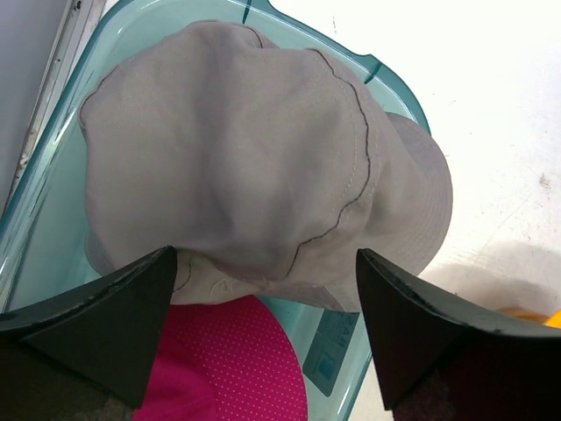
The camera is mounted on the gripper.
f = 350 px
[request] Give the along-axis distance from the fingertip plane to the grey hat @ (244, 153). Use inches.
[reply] About 1.0 in
